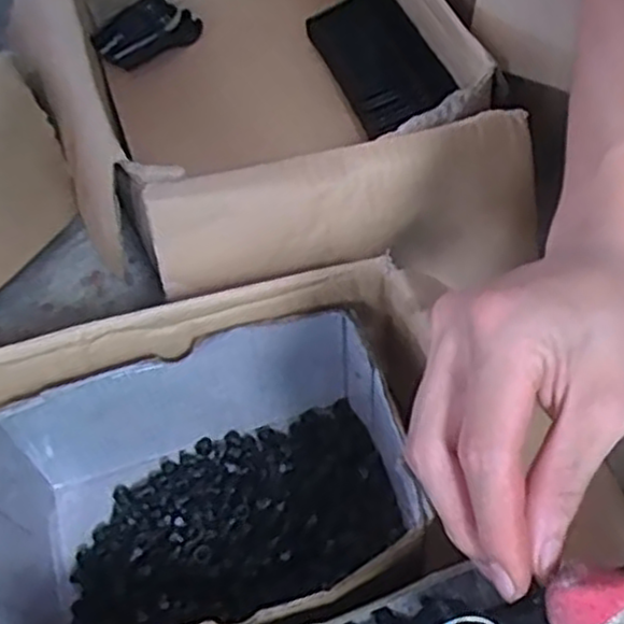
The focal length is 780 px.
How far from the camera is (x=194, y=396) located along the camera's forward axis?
475 millimetres

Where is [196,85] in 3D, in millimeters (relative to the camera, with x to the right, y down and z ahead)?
(-103, -207, 738)

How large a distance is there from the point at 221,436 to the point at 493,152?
0.855ft

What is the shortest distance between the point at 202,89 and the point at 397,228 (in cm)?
30.3

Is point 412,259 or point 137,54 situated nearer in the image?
point 412,259

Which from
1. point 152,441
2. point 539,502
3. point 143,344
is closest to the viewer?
point 539,502

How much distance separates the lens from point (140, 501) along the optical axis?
488 mm

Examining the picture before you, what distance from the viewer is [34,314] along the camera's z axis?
2.034 feet

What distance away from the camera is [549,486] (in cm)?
25.3

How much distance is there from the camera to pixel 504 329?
0.804ft

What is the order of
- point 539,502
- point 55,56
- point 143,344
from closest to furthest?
1. point 539,502
2. point 143,344
3. point 55,56

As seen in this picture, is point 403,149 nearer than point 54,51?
Yes

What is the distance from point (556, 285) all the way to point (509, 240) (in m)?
0.303

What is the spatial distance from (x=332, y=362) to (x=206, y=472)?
10.4 cm

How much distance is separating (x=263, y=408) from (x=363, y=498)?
0.090m

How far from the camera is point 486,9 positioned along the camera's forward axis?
0.590 meters

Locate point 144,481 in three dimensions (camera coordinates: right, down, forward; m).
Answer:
(-0.102, 0.105, 0.503)

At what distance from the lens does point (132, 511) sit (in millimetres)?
487

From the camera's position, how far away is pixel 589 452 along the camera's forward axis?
25.6cm

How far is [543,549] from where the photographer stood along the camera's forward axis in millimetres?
250

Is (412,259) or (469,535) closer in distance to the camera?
(469,535)

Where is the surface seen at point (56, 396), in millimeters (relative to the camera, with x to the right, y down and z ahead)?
(-132, 44, 433)
